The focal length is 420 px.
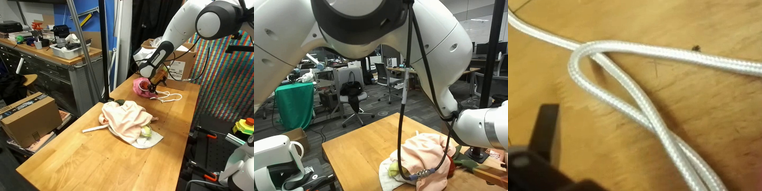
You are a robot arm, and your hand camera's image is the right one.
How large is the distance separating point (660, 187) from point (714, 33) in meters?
0.09

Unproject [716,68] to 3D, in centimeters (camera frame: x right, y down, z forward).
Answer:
(4.0, -1.4, 21.5)

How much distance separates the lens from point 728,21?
0.21 m

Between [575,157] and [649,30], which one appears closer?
[649,30]

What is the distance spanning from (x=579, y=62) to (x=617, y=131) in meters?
0.05

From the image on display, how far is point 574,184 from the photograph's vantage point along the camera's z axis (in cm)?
9.9

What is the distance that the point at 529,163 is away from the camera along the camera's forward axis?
113 mm

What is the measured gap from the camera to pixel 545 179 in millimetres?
107

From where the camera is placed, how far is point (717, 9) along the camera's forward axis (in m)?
0.21

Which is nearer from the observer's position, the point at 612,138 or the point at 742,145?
the point at 742,145

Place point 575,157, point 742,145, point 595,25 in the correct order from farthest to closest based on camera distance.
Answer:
point 575,157 → point 595,25 → point 742,145

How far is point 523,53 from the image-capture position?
0.27m

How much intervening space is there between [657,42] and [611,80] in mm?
36

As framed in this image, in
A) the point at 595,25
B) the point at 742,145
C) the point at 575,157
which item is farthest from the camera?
the point at 575,157

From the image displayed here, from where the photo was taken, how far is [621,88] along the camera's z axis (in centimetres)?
24.0

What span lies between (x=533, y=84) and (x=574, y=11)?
0.06m

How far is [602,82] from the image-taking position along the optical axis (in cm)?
24.5

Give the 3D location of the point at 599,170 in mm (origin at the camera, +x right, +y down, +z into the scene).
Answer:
(-22, 44, 254)

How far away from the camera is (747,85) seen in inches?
8.25

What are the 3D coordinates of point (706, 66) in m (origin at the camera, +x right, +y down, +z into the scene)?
(0.035, -0.015, 0.217)

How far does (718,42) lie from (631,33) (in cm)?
4.9

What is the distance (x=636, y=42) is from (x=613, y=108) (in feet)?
0.14
